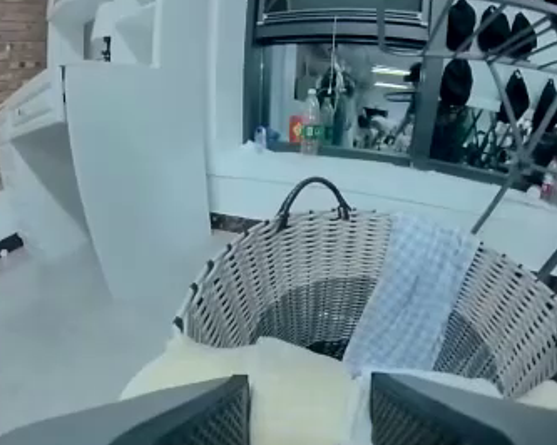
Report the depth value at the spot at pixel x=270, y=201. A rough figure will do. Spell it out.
One hundred nineteen centimetres
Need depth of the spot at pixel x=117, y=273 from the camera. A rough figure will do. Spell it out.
Eighty centimetres
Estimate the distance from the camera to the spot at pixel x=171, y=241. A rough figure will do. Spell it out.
One hundred three centimetres
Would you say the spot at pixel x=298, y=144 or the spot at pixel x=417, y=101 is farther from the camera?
The spot at pixel x=298, y=144
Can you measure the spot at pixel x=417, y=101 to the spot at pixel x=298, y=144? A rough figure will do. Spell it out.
Sixty-five centimetres
